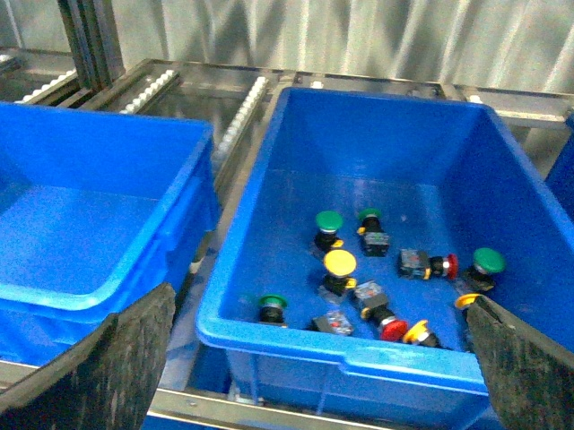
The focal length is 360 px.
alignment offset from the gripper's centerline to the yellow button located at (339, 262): 6.2 centimetres right and 22.0 centimetres down.
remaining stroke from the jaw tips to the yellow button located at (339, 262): 30.9 centimetres.
